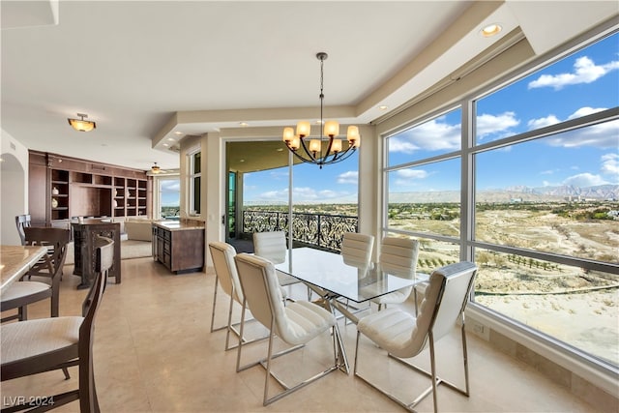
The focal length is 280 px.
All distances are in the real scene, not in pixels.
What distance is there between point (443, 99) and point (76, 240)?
566 centimetres

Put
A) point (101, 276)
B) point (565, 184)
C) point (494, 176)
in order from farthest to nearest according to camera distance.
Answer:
point (494, 176), point (565, 184), point (101, 276)

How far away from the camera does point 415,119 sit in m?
3.78

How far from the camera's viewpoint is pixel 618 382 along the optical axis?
68.7 inches

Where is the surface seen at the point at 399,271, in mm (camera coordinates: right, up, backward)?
(873, -625, -2666)

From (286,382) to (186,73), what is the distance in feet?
10.5

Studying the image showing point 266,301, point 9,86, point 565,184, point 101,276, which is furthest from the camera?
point 9,86

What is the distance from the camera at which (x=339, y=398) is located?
72.6 inches

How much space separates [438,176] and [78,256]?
5536 millimetres

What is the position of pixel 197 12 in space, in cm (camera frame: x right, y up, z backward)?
(-85, 148, -210)

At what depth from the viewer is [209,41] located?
2475mm

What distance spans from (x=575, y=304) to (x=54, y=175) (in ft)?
38.8

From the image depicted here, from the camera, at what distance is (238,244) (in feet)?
18.8

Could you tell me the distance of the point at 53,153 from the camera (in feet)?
25.6

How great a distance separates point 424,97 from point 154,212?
11714mm

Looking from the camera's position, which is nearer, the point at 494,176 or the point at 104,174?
the point at 494,176

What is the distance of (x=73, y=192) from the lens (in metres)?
8.92

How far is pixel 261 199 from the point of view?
5.35 m

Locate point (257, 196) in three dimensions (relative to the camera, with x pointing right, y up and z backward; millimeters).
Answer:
(-1004, 188, -5363)

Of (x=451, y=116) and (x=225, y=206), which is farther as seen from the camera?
(x=225, y=206)

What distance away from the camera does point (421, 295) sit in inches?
143

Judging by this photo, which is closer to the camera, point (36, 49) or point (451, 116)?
point (36, 49)

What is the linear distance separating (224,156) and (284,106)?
1.51 m
